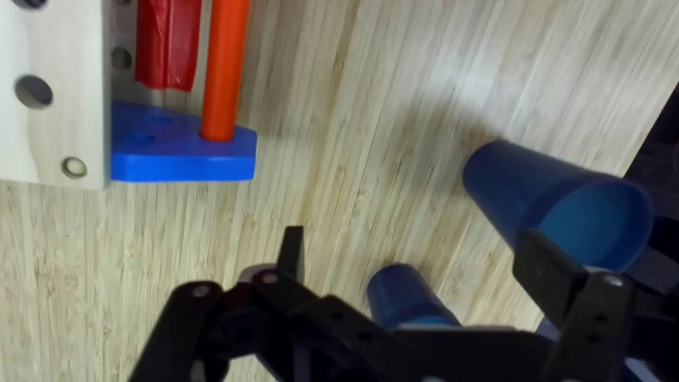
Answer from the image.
So how far away from us is the blue cup at (509, 180) in this picture? No need to be exact. -> 11 in.
If you measured straight from the blue cup at (509, 180) to the spot at pixel (231, 170) with a ruler, what would you get? No need to be exact. -> 8 in.
How far is the spot at pixel (267, 149) located from the spot at pixel (120, 48)? No need to be exact. -> 5 in.
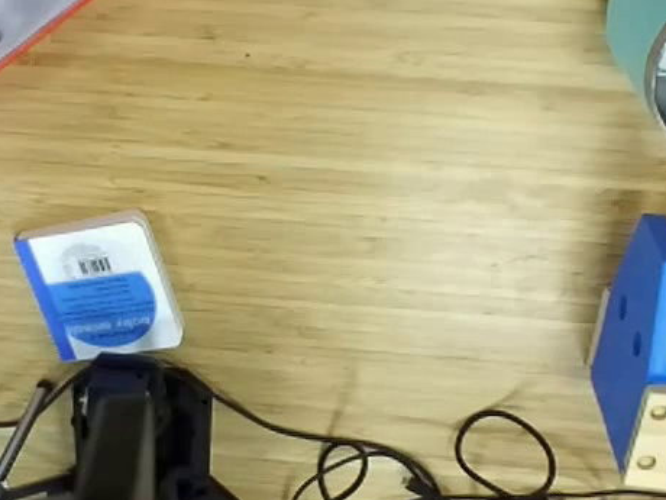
So how far away from us is the spot at pixel (312, 387) in this picture? No need to be exact. -> 31 in.
If you measured straight from the spot at pixel (440, 438) to the spot at pixel (581, 415) with a ruler, what would you get? No need to be exact. -> 4 in.
How far is the spot at pixel (608, 410) located from the spot at pixel (314, 154)? No need to be exact. -> 10 in.
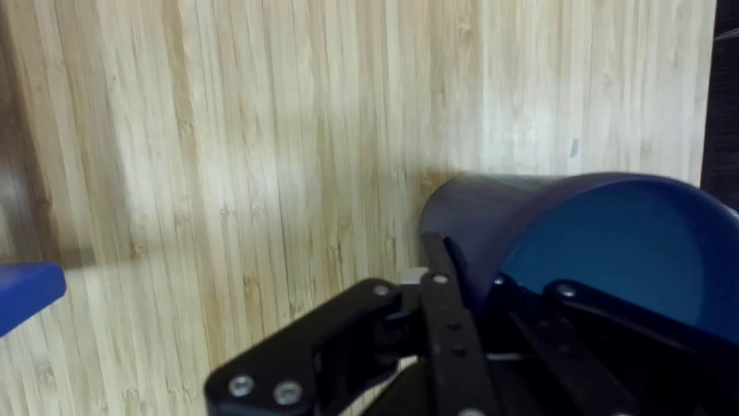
So how far away from us is the cup at (612, 249) in this picture? No need to be exact. -> 7 in.
If you measured straight from the spot at pixel (630, 69) to the cup at (612, 249) with a ruler, what would you get? No need to be exact. -> 5 in.
How far is the spot at pixel (249, 316) located from the spot at pixel (31, 138)? No need to be exact. -> 6 in.
